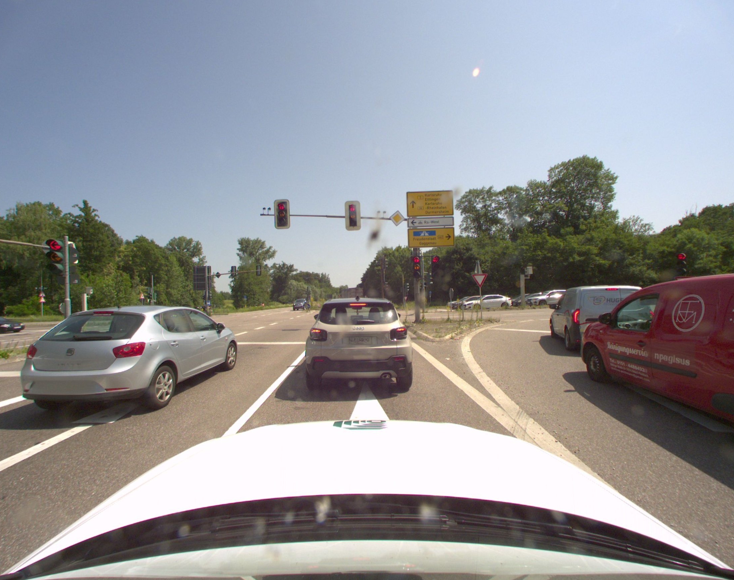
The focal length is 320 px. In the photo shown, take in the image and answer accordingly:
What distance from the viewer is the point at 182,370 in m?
4.89

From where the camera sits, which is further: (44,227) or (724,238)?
(44,227)

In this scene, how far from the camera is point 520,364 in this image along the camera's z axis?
7355mm

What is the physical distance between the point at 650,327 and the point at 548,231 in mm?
53379

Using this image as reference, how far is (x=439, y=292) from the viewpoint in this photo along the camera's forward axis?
192ft

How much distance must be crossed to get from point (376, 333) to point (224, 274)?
133 ft

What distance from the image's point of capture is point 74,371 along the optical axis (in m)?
3.89

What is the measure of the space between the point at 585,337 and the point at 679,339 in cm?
223

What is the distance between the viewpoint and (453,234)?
16934 mm

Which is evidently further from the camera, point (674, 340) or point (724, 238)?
point (724, 238)

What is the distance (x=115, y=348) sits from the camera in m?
4.01

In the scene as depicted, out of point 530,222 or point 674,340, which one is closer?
point 674,340

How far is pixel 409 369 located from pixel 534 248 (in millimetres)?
52823

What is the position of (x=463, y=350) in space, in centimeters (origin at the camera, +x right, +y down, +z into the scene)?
(273, 169, 927)

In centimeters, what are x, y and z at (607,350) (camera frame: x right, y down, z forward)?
(399, 99, 552)

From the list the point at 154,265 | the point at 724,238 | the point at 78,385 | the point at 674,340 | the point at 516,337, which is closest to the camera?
the point at 78,385

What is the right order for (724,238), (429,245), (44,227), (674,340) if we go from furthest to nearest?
(44,227), (724,238), (429,245), (674,340)

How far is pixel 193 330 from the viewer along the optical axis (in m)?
5.58

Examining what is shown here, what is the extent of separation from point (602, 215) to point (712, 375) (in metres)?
66.1

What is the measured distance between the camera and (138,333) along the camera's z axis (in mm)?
4170

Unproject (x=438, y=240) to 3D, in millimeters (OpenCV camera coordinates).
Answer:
(3641, -2522, 16958)

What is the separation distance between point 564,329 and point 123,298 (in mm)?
62250

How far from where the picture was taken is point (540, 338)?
1174 cm
